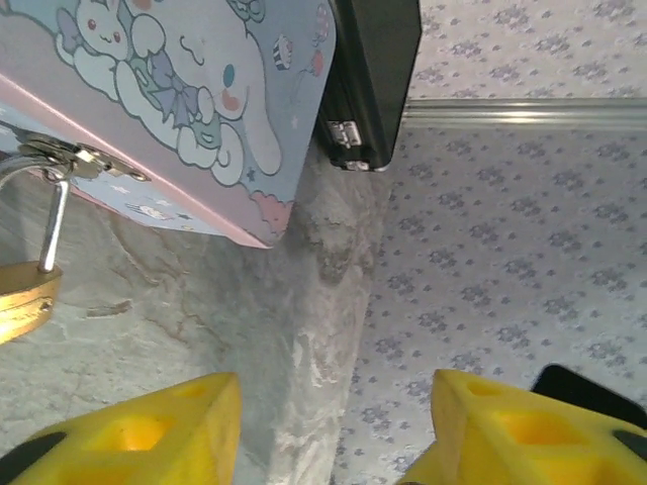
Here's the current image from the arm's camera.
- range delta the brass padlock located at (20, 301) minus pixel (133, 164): 1.0 inches
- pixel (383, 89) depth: 13.3 inches
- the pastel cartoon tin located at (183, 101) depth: 4.6 inches
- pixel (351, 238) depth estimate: 20.4 inches
